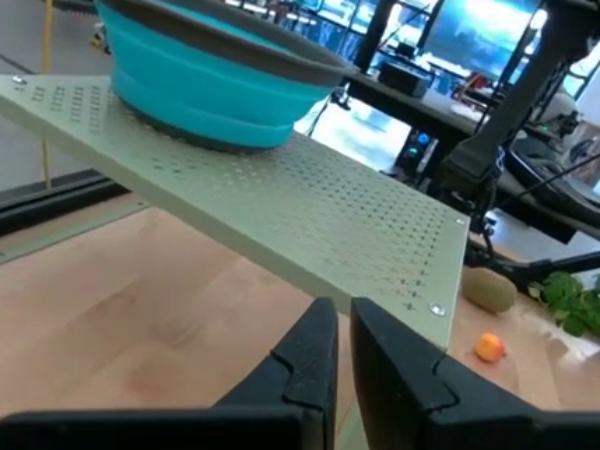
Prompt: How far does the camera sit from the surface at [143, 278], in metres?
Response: 0.411 m

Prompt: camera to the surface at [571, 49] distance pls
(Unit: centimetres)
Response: 62.9 cm

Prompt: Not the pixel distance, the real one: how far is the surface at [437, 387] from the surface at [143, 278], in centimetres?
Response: 38.5 cm

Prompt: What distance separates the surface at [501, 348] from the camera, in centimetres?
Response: 50.0 cm

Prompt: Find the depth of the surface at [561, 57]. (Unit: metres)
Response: 0.635 m

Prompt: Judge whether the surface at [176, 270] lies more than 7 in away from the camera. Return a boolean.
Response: true

